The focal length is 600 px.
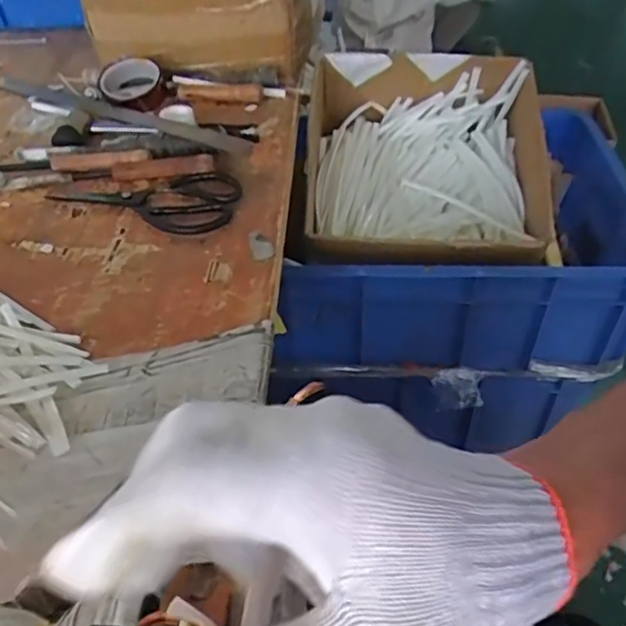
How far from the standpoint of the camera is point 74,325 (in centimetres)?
56.1

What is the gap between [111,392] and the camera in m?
0.495

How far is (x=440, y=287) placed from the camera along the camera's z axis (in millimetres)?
753

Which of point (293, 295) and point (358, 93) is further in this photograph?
point (358, 93)

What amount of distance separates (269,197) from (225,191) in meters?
0.054

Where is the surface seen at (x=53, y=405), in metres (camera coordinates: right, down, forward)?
(-0.208, 0.074, 0.479)

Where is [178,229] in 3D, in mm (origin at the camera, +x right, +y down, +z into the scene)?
(-152, -94, 673)

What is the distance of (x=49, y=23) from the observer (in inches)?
48.41

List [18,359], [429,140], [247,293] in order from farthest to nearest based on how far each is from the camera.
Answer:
1. [429,140]
2. [247,293]
3. [18,359]

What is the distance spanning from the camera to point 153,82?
956 mm

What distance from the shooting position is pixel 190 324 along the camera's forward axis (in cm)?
55.4

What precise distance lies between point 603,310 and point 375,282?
300 mm

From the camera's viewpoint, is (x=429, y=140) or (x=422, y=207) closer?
(x=422, y=207)

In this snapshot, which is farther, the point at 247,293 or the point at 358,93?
the point at 358,93

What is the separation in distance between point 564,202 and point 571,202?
0.44 inches

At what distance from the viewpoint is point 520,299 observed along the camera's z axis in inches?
30.15

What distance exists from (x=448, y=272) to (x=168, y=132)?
0.414 metres

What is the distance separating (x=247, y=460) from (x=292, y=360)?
69.8 centimetres

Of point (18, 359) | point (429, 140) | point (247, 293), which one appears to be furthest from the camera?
point (429, 140)

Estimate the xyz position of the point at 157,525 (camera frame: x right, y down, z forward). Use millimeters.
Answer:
(-44, 60, 170)

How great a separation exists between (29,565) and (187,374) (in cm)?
18.0

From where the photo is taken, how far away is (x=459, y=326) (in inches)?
31.92

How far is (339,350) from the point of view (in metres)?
0.856
